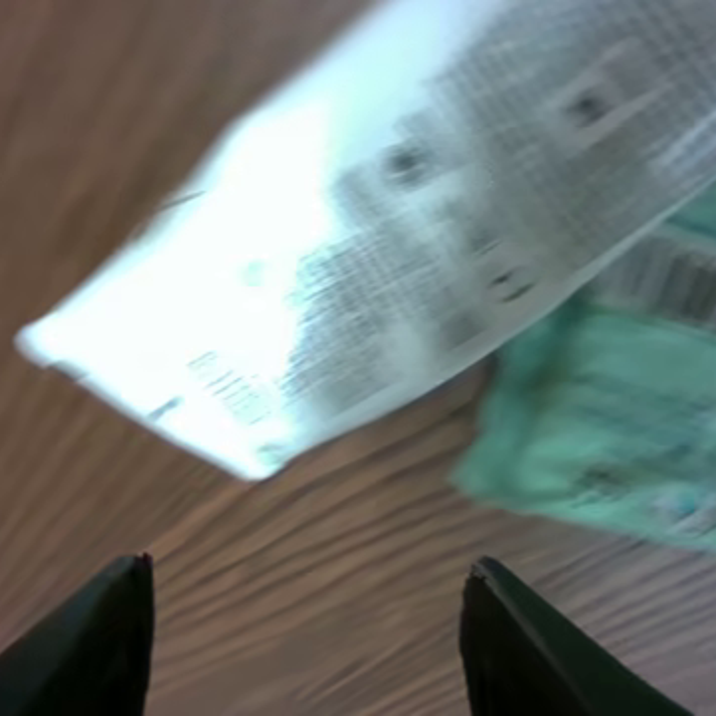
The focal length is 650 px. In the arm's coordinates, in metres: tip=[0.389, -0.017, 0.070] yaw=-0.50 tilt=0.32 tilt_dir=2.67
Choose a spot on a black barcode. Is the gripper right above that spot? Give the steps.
Black barcode: pixel (695, 287)
Spot straight below the gripper: (384, 420)
Error right in the picture: about 0.052 m
Error up in the picture: about 0.035 m
Picture right, in the arm's axes = (cos(yaw), sin(yaw)) = (cos(-0.50), sin(-0.50)) = (0.878, -0.479)
Picture up, in the arm's axes = (-sin(yaw), cos(yaw)) = (0.479, 0.878)
Move = error right * picture right + error up * picture up = 0.052 * (0.878, -0.479) + 0.035 * (0.479, 0.878) = (0.062, 0.006) m
New position = tip + move = (0.389, -0.017) + (0.062, 0.006) = (0.451, -0.011) m
Length of the move = sqrt(0.062^2 + 0.006^2) = 0.062 m
Lined up (within 0.02 m)? 0.062 >= 0.02, so no
